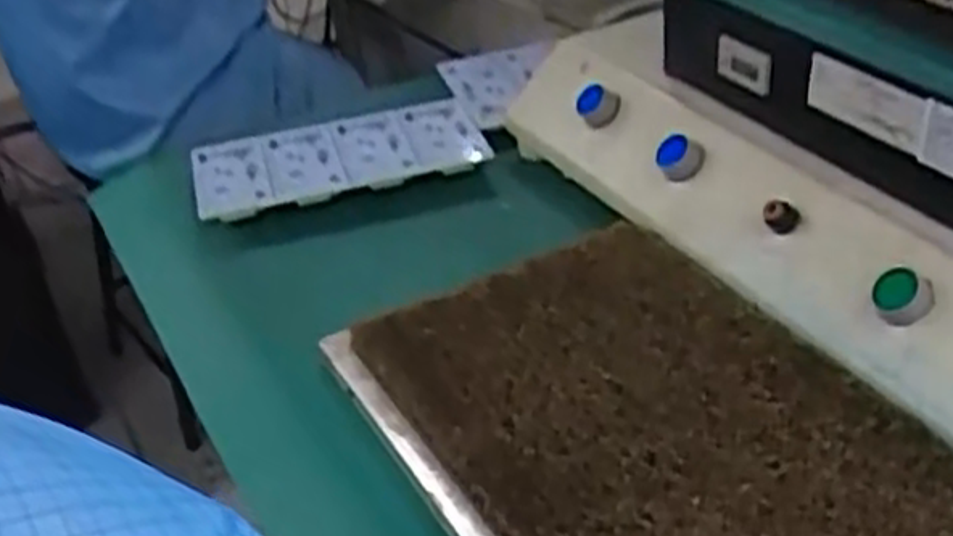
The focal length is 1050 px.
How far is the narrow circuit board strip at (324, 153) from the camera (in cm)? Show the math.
Endpoints: (193, 189), (478, 128)
Real size ≈ 22.8 cm
Size in pixels = √((478 - 193)² + (189 - 128)²) = 291 px
Depth = focal length · real size / size in pixels = 1050 · 22.8 / 291 = 82.3 cm
